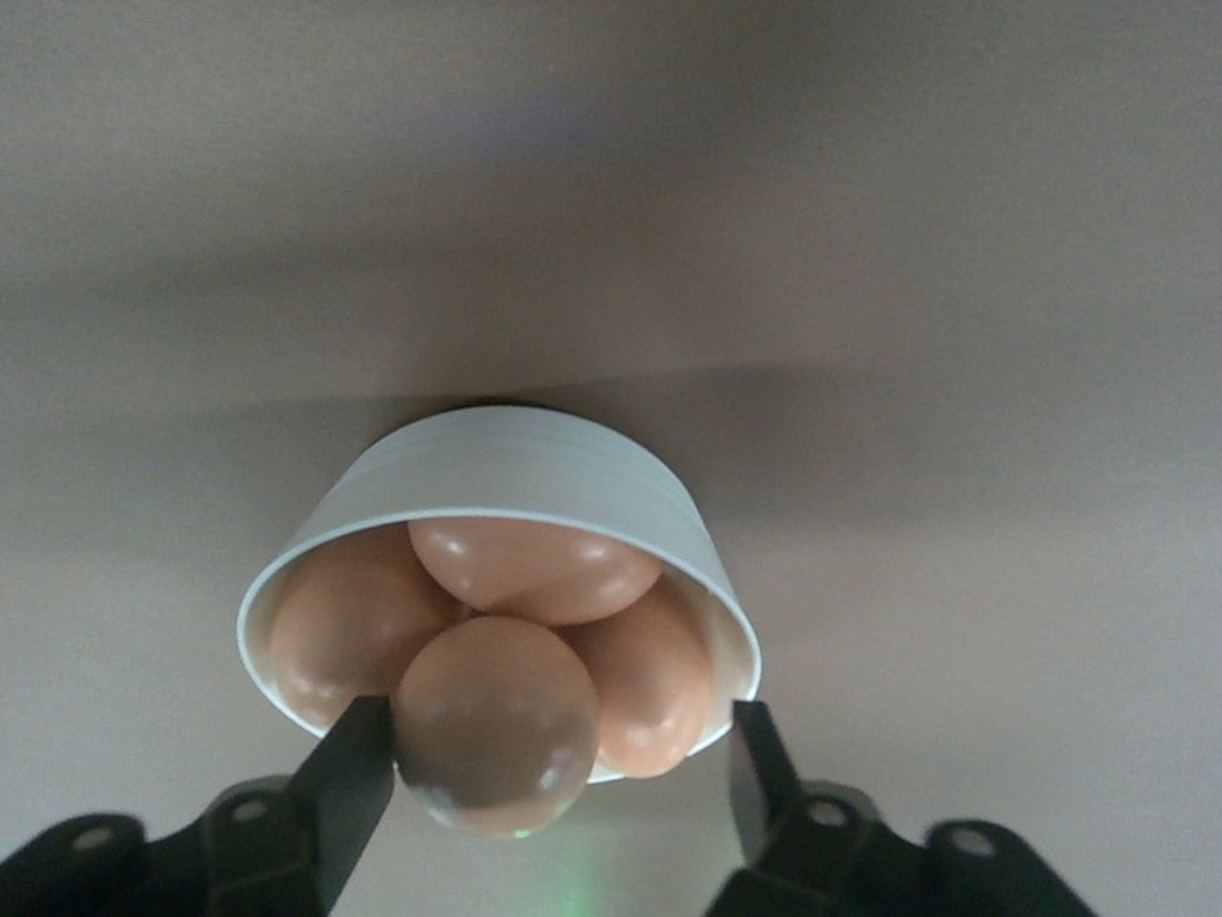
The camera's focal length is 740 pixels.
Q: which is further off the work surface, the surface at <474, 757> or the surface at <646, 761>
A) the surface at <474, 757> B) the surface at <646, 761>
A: A) the surface at <474, 757>
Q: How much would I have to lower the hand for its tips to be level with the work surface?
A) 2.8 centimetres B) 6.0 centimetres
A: B) 6.0 centimetres
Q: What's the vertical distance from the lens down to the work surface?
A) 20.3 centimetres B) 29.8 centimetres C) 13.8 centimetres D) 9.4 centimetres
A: C) 13.8 centimetres
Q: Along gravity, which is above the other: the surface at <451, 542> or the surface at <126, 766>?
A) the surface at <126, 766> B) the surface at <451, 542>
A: B) the surface at <451, 542>
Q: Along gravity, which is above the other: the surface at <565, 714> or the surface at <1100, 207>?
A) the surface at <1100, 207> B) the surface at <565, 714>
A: B) the surface at <565, 714>
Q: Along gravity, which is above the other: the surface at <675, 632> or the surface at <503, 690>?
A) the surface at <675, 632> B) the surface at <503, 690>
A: B) the surface at <503, 690>
